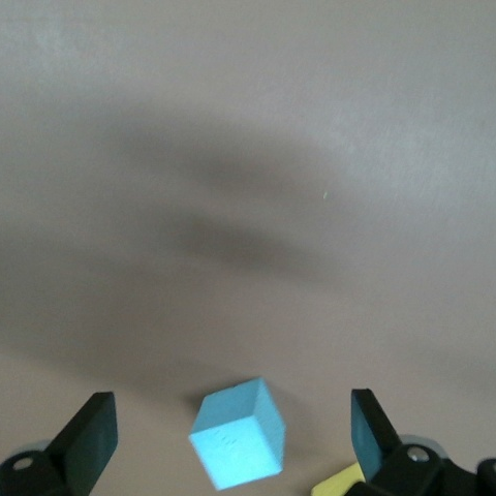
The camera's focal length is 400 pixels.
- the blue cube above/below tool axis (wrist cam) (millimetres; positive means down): 109
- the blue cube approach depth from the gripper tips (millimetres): 154
